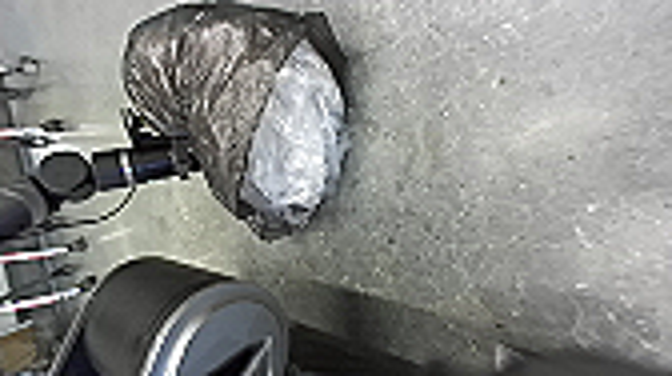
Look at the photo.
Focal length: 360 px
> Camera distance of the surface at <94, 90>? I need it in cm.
Looks like 112.4 cm.
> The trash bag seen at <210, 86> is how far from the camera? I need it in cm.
The camera is 42.4 cm from the trash bag seen at <210, 86>.
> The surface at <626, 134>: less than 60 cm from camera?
yes
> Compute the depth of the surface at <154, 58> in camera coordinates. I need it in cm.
I'd estimate 45.7 cm.
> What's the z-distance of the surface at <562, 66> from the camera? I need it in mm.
It's about 327 mm away.
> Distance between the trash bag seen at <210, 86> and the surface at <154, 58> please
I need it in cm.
That's roughly 9.9 cm.
